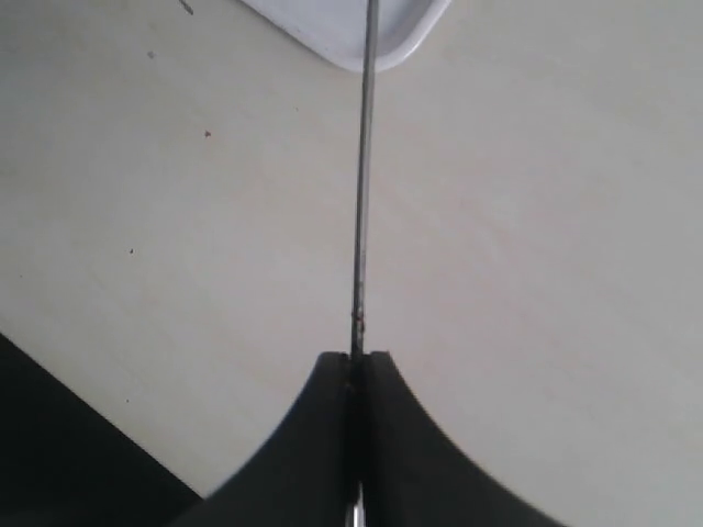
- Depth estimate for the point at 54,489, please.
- 31.7 cm.
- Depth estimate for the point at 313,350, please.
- 27.6 cm.
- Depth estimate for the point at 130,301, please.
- 30.1 cm.
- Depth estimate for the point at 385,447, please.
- 7.9 cm.
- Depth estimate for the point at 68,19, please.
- 30.8 cm.
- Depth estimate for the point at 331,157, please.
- 27.3 cm.
